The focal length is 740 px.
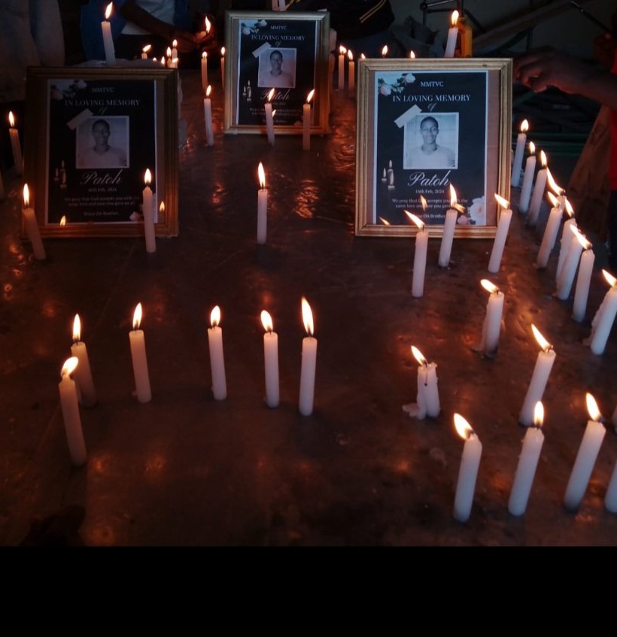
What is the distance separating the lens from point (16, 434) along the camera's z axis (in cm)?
178

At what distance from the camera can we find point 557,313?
7.59ft

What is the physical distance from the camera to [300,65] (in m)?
3.66

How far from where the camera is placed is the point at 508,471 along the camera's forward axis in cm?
170

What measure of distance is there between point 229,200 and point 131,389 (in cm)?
135

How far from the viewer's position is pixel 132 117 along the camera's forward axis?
8.92 ft

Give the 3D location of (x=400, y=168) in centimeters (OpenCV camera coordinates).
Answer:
(34, -55, 274)

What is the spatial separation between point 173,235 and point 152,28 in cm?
286

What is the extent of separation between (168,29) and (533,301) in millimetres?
3590

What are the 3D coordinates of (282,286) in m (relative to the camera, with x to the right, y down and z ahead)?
(-0.09, -0.11, 2.47)

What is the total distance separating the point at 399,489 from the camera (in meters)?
1.64

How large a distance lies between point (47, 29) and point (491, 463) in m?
3.42

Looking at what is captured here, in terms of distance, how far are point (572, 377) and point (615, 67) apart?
136 cm

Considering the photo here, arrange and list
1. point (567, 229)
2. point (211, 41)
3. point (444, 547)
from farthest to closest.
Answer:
point (211, 41)
point (567, 229)
point (444, 547)

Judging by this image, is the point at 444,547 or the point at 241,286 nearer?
the point at 444,547

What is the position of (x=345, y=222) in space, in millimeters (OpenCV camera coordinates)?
(146, -378, 2929)

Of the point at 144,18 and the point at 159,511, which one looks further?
the point at 144,18

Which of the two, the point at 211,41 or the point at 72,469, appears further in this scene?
the point at 211,41

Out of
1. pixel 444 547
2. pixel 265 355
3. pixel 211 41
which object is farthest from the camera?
pixel 211 41

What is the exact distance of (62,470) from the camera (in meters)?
1.68

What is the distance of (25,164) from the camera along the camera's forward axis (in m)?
2.67

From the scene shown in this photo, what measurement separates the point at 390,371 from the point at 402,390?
0.09 meters

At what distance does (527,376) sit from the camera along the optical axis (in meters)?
2.02
